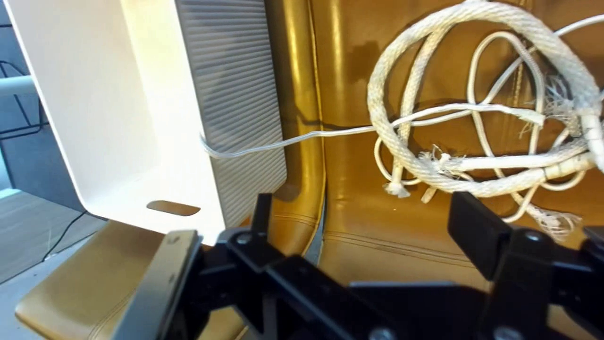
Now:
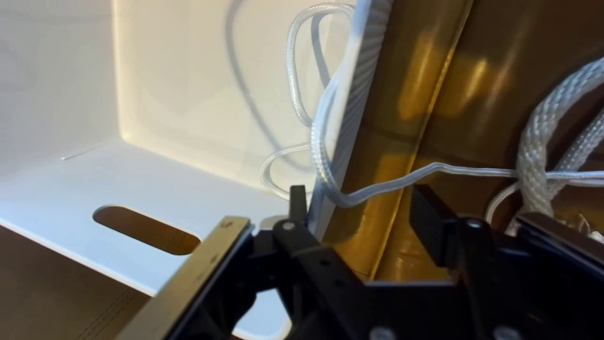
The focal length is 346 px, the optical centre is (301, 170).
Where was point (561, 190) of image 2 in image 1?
[409, 130]
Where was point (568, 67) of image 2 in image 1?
[377, 54]
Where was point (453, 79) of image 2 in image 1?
[320, 79]
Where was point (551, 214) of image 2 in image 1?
[401, 147]
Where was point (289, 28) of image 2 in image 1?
hidden
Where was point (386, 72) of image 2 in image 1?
[283, 87]
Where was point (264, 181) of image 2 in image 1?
hidden
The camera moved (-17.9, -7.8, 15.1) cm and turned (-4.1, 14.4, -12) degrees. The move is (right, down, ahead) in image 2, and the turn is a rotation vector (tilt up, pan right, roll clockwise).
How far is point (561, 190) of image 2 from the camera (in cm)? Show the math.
Match in image 1: (409, 130)
Lens distortion: small
With the camera's turn undone = (409, 130) rotated by (4.1, -14.4, 12) degrees = (328, 121)
Shift in x = 328 - 561 = -233 px
Pixels from centre = 328 - 301 = 27 px
Depth = (focal length × move right - pixels from centre × move ahead) / shift = (346 × (-17.9) - 27 × 15.1) / (-233) = (-6193.4 - 407.7) / (-233) = -6601.1 / (-233) = 28.3 cm
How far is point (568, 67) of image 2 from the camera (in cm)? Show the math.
Match in image 1: (377, 54)
Lens distortion: small
With the camera's turn undone = (377, 54) rotated by (4.1, -14.4, 12) degrees = (315, 39)
Shift in x = 315 - 568 = -253 px
Pixels from centre = 315 - 301 = 14 px
Depth = (focal length × move right - pixels from centre × move ahead) / shift = (346 × (-17.9) - 14 × 15.1) / (-253) = (-6193.4 - 211.4) / (-253) = -6404.8 / (-253) = 25.3 cm
